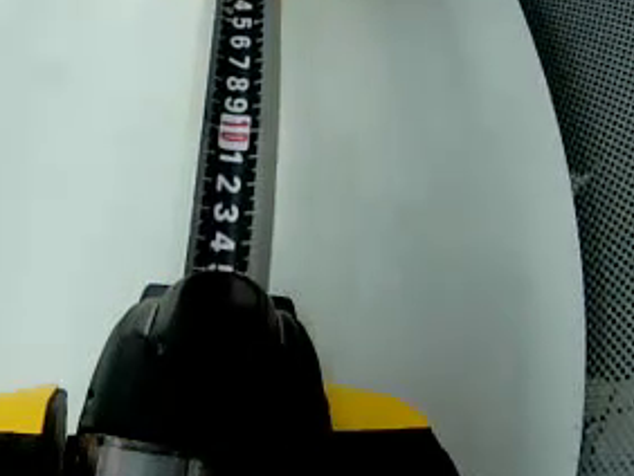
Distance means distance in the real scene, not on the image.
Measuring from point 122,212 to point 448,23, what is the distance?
0.183m

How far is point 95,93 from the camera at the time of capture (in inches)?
6.81

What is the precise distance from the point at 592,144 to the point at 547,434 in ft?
0.513

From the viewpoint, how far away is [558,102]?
0.871ft

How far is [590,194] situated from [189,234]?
0.697 ft

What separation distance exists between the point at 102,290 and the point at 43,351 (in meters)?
0.031

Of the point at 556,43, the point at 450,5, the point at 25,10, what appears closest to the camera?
the point at 25,10

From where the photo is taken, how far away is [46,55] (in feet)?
0.568

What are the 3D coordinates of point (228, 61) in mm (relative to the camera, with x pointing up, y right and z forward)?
(71, -34, 180)

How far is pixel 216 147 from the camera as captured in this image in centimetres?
17.0

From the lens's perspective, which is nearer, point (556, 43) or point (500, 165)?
point (500, 165)

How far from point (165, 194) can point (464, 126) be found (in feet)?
0.437

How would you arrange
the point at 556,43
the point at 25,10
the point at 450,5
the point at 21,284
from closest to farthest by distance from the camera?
1. the point at 21,284
2. the point at 25,10
3. the point at 450,5
4. the point at 556,43

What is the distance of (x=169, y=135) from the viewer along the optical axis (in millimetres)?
175

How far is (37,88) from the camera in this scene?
0.168 m

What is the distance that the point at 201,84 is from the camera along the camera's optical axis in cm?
18.4

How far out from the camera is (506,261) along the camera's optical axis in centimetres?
19.3

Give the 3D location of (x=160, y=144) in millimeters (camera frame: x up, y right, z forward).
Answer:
(36, -60, 173)

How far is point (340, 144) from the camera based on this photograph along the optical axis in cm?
19.0

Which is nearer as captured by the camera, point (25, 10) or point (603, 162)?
point (25, 10)

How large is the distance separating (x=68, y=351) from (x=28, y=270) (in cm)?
3.4

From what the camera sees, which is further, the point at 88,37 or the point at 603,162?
the point at 603,162

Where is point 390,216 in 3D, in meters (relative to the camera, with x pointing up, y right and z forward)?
(0.008, 0.029, 0.186)
